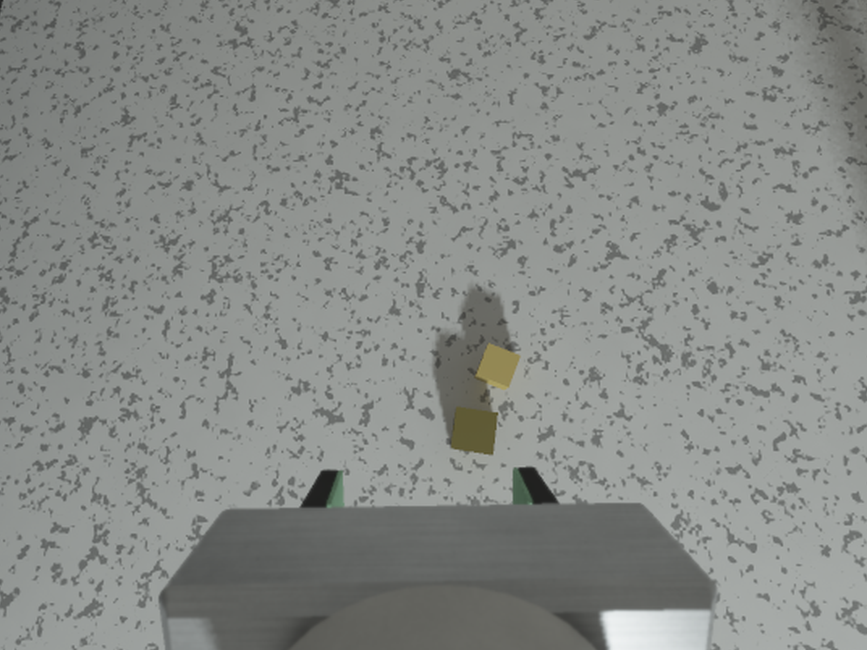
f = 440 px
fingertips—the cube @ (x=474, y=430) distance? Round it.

18 cm

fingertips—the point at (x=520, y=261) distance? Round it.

28 cm

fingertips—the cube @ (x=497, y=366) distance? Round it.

20 cm

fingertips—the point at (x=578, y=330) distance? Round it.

27 cm

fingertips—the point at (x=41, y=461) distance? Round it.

41 cm

